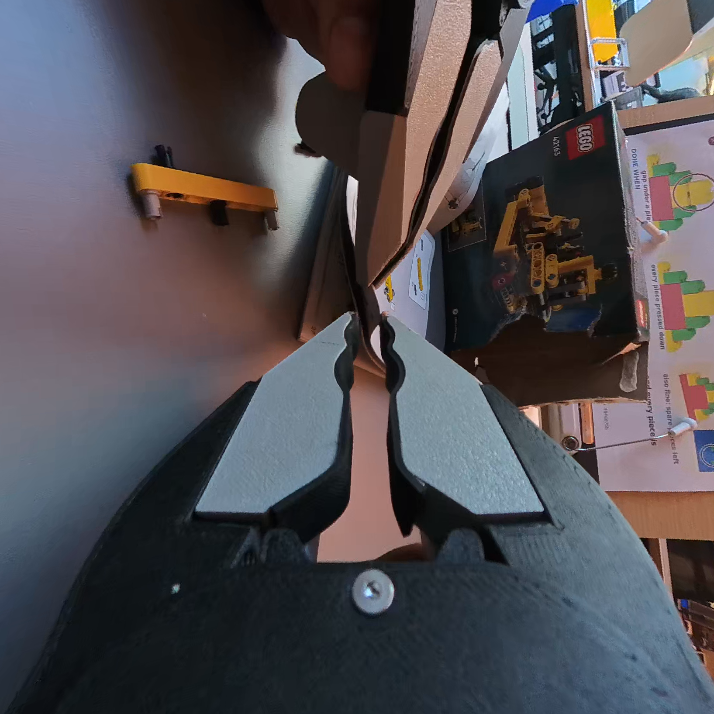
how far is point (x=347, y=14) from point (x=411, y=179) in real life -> 5.1 centimetres.
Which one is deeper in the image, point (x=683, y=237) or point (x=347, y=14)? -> Point (x=683, y=237).
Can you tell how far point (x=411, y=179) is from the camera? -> 12.0 centimetres.
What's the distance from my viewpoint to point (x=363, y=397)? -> 19.6 centimetres.
